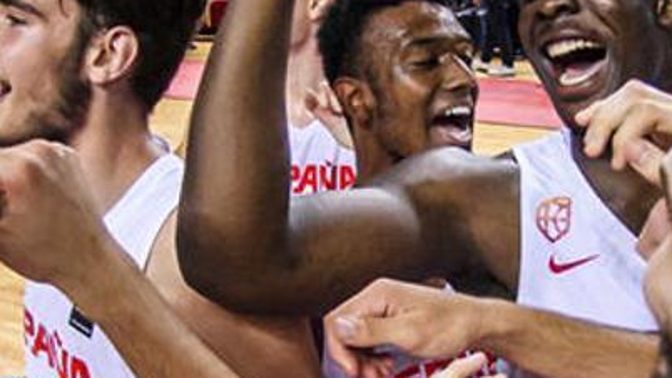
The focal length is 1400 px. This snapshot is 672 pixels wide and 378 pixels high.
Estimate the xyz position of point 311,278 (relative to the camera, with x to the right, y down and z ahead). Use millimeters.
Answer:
(-40, 148, 2313)

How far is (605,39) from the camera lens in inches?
116

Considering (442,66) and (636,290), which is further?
(442,66)

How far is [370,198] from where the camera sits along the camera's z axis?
245 cm

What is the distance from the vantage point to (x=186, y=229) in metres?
2.21

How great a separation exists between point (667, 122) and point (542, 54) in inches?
33.7

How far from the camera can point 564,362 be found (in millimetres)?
2273

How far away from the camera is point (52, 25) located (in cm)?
311

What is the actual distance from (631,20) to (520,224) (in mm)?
625

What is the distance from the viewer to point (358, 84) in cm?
368

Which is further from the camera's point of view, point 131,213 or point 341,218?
point 131,213

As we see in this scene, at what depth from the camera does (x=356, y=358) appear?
2.14 meters

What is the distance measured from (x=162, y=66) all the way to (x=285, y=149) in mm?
1066

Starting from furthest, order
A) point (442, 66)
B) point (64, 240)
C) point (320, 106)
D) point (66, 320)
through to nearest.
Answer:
point (320, 106), point (442, 66), point (66, 320), point (64, 240)

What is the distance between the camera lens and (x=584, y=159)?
2.66 metres

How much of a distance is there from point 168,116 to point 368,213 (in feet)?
39.3

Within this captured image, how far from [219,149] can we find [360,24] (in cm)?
165

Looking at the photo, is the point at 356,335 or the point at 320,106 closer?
the point at 356,335

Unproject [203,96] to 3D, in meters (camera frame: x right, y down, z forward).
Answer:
(-0.21, -0.15, 2.20)

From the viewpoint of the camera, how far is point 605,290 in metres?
2.50

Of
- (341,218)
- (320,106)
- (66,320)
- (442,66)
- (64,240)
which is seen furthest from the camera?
(320,106)

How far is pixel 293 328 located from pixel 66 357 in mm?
605

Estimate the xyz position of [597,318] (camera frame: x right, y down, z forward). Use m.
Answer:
(0.47, 0.23, 2.50)
